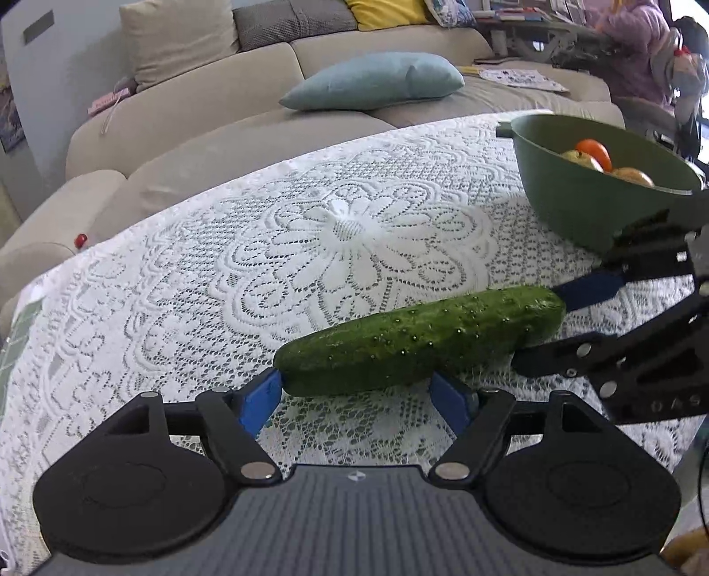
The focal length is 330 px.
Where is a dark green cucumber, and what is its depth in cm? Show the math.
Pixel: (421, 341)
Endpoints: (413, 306), (428, 377)
Span in the image = √((428 − 413)² + (377 − 306)²) = 73 px
Actual span ≈ 3.5 cm
Distance from the camera = focal length × actual span ÷ span in the image = 330 × 3.5 ÷ 73 = 15.8 cm
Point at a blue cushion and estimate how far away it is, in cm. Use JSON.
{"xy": [372, 84], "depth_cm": 66.8}
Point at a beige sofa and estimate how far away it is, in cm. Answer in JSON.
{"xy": [222, 102], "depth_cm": 96.6}
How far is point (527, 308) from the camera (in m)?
0.148
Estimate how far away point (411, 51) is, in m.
1.117
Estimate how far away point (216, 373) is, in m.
0.201
